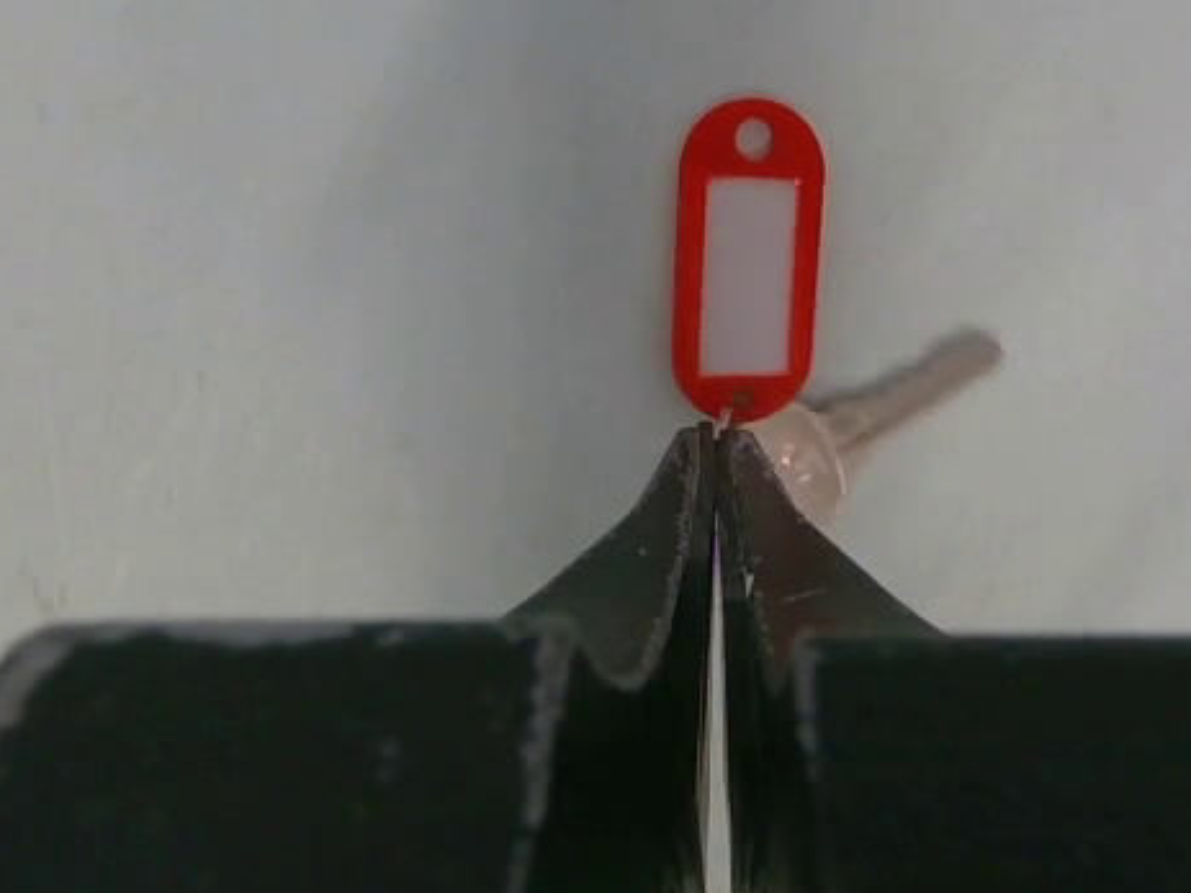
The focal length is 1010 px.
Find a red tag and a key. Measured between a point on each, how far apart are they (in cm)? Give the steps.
Red tag: at (749, 168), depth ≈ 15.8 cm
Key: at (819, 446), depth ≈ 17.3 cm
Difference across the image ≈ 4.7 cm
Depth difference = 17.3 - 15.8 = 1.5 cm
Total distance = √(difference across the image² + depth difference²) = √(4.7² + 1.5²) = 4.9 cm
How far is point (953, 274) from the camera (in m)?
0.17
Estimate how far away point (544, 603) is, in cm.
8.6
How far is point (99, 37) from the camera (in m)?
0.13
